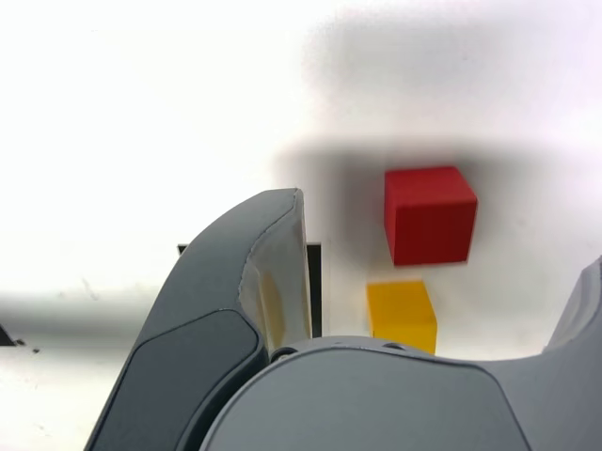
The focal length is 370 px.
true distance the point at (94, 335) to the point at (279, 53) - 27.2 centimeters
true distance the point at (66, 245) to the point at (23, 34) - 13.3 centimeters
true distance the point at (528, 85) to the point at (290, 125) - 12.3 centimeters
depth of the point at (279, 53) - 18.0 centimeters
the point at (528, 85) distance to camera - 18.3 centimeters
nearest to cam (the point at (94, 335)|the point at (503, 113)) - the point at (503, 113)
